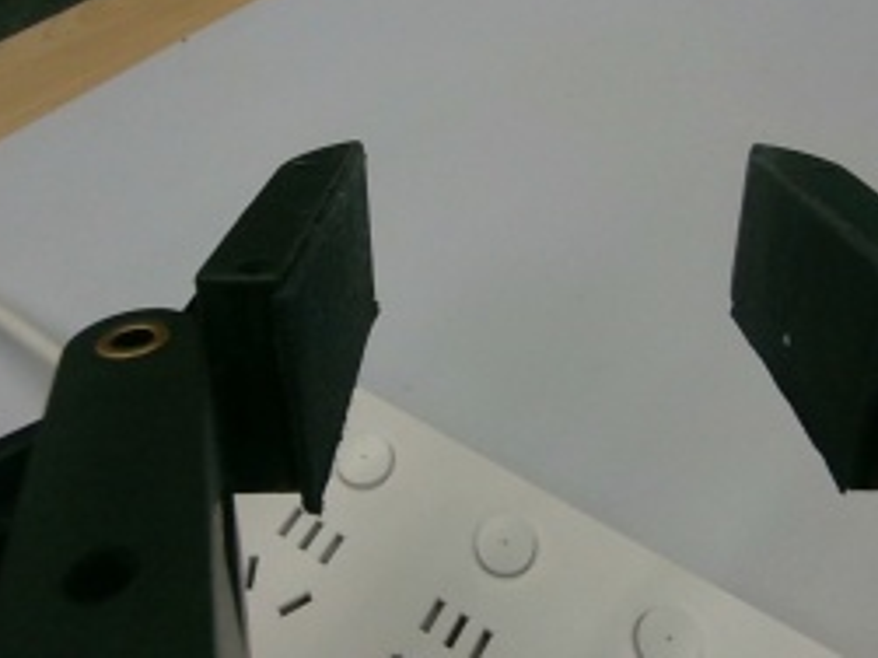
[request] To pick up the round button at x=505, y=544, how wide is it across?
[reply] The round button at x=505, y=544 is approximately 0.014 meters in width.
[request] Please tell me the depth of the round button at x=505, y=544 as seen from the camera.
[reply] The round button at x=505, y=544 sits 0.183 meters from the camera.
